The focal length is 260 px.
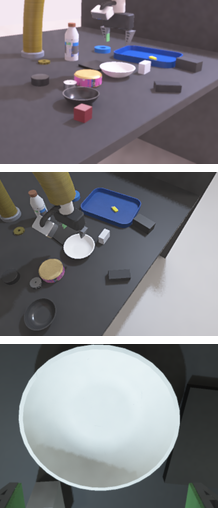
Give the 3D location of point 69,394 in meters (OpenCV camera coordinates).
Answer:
(-0.032, -0.025, 0.211)

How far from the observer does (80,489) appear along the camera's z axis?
0.849 feet

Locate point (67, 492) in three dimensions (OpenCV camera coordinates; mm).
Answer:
(-42, 67, 260)

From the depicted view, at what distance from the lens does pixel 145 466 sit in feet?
0.712

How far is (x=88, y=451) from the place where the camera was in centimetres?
23.1

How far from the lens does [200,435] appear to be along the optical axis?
222 millimetres

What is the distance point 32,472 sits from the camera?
24.9cm

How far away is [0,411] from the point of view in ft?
0.725

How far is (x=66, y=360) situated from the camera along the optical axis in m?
0.181

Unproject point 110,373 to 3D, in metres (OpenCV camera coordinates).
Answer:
(0.001, -0.041, 0.201)

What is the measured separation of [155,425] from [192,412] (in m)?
0.032

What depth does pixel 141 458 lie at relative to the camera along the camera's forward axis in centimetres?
22.2

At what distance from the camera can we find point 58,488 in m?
0.248
